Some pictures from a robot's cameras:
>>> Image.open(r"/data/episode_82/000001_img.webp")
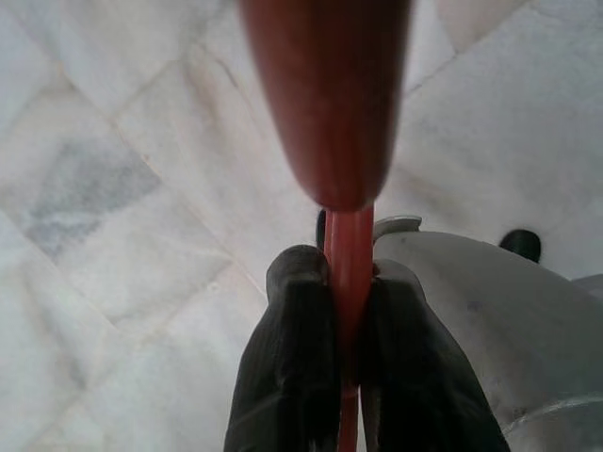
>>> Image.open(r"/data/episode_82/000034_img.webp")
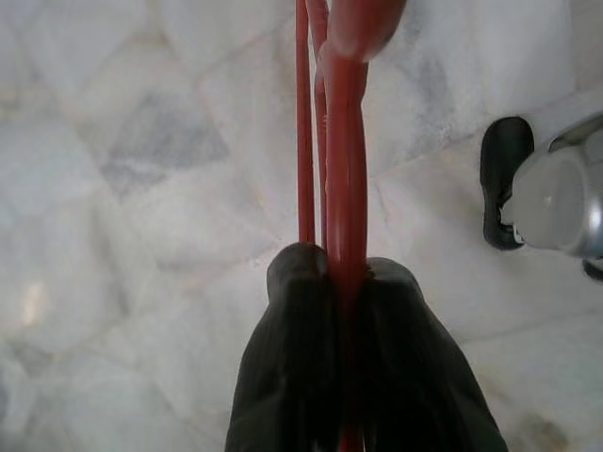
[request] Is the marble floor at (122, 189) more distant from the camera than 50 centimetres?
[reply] Yes
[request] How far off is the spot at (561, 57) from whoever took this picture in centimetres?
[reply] Along the camera's viewing axis, the spot at (561, 57) is 53.9 centimetres out.
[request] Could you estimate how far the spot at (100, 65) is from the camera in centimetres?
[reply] Looking through the camera, the spot at (100, 65) is about 69.1 centimetres away.
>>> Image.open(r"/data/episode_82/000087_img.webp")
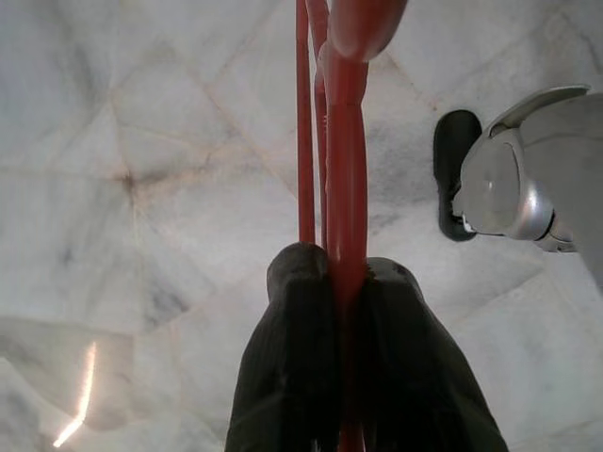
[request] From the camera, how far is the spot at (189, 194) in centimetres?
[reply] In this image, the depth of the spot at (189, 194) is roughly 68.4 centimetres.
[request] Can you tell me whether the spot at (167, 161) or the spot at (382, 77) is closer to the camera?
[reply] Of the spot at (167, 161) and the spot at (382, 77), the shallower in depth is the spot at (382, 77).
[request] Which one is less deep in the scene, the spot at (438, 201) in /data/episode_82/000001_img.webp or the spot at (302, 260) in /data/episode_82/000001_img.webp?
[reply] Between the spot at (438, 201) in /data/episode_82/000001_img.webp and the spot at (302, 260) in /data/episode_82/000001_img.webp, the lens is nearest to the spot at (302, 260) in /data/episode_82/000001_img.webp.
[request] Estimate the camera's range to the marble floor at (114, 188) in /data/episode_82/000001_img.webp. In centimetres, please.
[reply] The depth at the marble floor at (114, 188) in /data/episode_82/000001_img.webp is 66.8 centimetres.
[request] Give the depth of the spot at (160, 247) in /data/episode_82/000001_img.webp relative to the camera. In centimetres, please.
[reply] The photo places the spot at (160, 247) in /data/episode_82/000001_img.webp at a depth of 67.2 centimetres.
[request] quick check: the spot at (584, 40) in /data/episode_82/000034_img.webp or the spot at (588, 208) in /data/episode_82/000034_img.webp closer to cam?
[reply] Of the spot at (584, 40) in /data/episode_82/000034_img.webp and the spot at (588, 208) in /data/episode_82/000034_img.webp, nearest the camera position is the spot at (588, 208) in /data/episode_82/000034_img.webp.
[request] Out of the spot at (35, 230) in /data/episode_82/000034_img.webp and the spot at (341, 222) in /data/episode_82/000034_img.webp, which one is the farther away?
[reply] Of the two, the spot at (35, 230) in /data/episode_82/000034_img.webp and the spot at (341, 222) in /data/episode_82/000034_img.webp, the farther is the spot at (35, 230) in /data/episode_82/000034_img.webp.
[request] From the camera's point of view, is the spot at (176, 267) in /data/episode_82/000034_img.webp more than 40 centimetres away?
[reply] Yes
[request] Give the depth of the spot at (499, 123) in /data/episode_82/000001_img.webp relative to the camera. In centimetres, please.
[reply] Relative to the camera, the spot at (499, 123) in /data/episode_82/000001_img.webp sits at a depth of 61.6 centimetres.
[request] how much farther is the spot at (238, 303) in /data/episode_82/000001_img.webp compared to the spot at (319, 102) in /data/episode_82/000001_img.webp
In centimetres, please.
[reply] The spot at (238, 303) in /data/episode_82/000001_img.webp is farther from the camera than the spot at (319, 102) in /data/episode_82/000001_img.webp by 58.7 centimetres.
